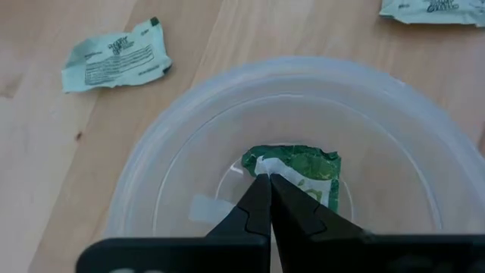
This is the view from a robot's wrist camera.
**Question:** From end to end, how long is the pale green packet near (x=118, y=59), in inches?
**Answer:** My estimate is 2.3 inches.

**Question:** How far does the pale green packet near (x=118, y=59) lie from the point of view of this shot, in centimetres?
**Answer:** The pale green packet near (x=118, y=59) sits about 12.8 centimetres away.

